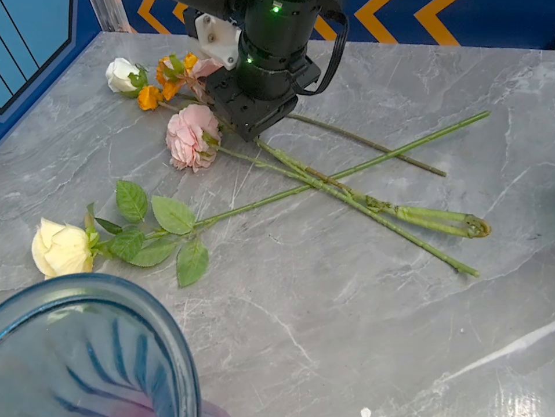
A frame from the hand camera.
farthest of the spot at (40, 287) and the spot at (18, 242)	the spot at (18, 242)
distance from camera to the spot at (135, 114)	55.5 cm
the spot at (387, 266) camera range	38.8 cm
the spot at (409, 259) behind the spot at (507, 364) (depth)	5.8 cm
depth at the spot at (77, 129)	54.8 cm
